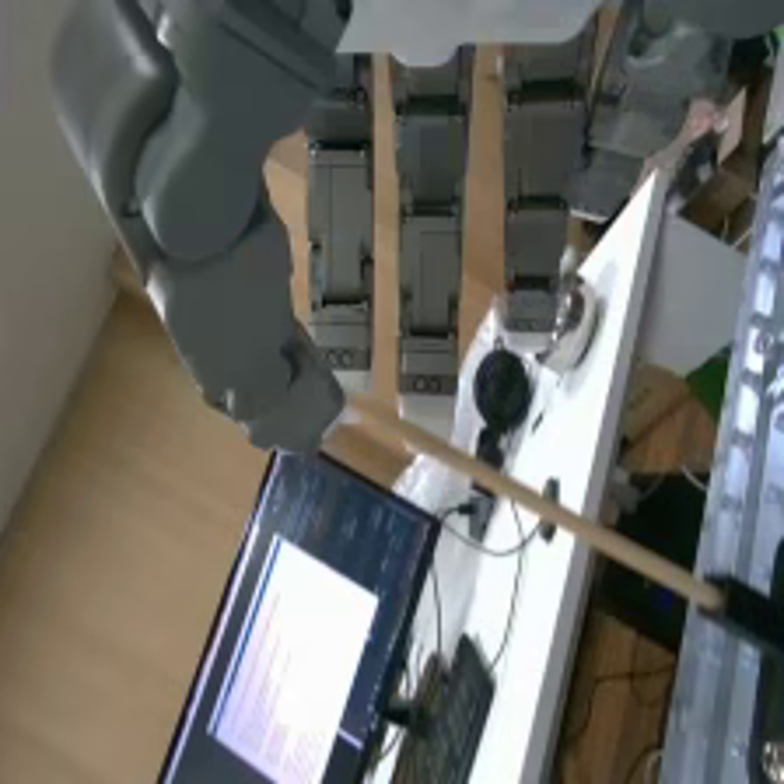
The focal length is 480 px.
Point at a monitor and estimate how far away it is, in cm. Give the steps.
Location: (302, 656)
Edge pixels: (218, 610), (396, 672)
Size in pixels = √((396 − 218)² + (672 − 610)²) = 188 px
Real size ≈ 32.7 cm
Distance from the camera = focal length × real size / size in pixels = 480 × 32.7 / 188 = 83.5 cm
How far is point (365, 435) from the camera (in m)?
2.55
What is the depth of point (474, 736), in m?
0.58
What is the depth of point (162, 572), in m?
2.36
